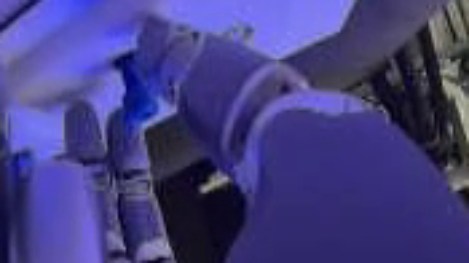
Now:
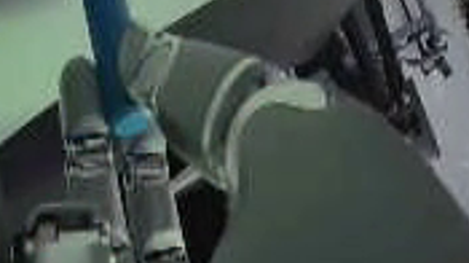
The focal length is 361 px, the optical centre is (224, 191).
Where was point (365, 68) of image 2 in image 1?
[410, 87]
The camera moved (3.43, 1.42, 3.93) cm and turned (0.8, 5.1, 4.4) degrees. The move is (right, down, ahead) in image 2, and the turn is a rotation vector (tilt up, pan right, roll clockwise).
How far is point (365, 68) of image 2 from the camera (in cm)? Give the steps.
Match in image 1: (410, 87)
Lens distortion: too large to triangulate
Estimated depth: about 55.3 cm
